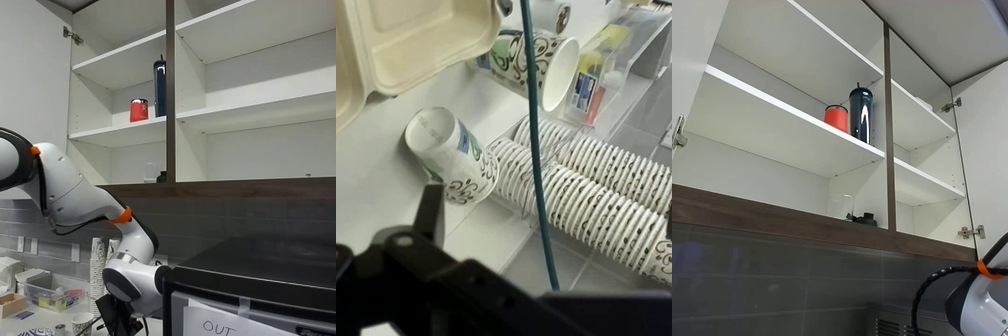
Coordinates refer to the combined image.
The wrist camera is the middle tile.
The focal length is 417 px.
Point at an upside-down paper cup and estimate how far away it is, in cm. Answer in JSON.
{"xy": [455, 157], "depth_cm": 45.8}
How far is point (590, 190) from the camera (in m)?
0.61
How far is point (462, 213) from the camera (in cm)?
71.9
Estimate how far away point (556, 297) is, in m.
0.10
